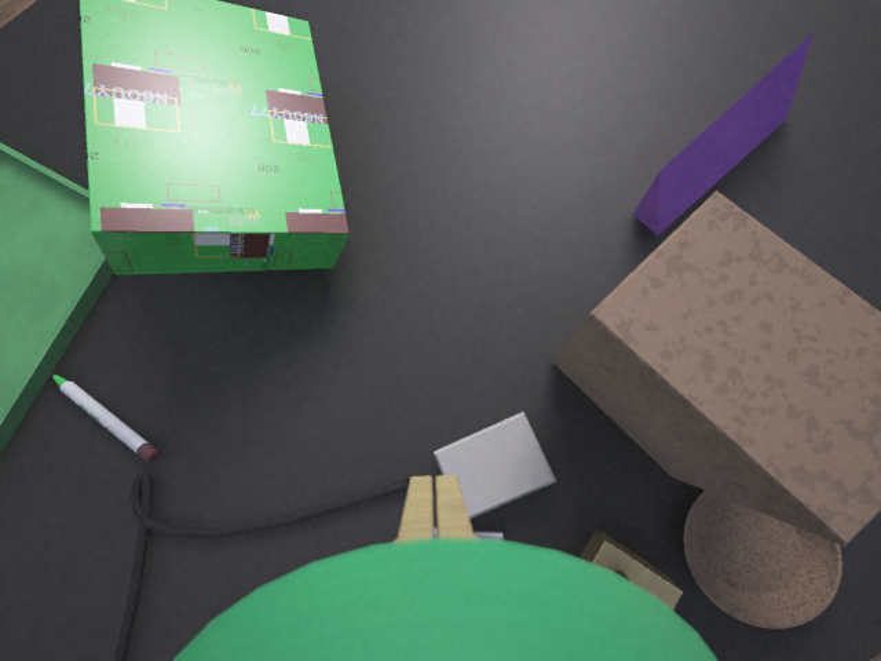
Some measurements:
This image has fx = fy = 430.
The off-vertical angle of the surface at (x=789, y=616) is 36 degrees.
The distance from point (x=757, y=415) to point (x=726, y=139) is 18.0 cm.
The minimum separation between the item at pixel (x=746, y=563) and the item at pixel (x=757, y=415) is 1.1 cm.
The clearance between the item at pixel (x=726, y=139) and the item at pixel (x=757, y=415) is 4.3 cm.
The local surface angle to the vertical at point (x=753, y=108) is 22 degrees.
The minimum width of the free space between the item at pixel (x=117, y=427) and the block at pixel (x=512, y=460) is 18.2 cm.
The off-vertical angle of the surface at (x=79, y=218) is 90 degrees.
